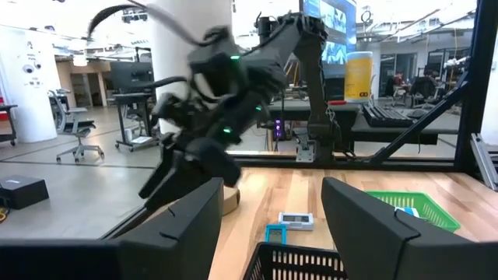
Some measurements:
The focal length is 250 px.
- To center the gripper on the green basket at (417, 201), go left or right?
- Right
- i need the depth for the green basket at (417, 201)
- Approx. 43.7 centimetres
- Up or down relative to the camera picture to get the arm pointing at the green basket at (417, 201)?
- Down
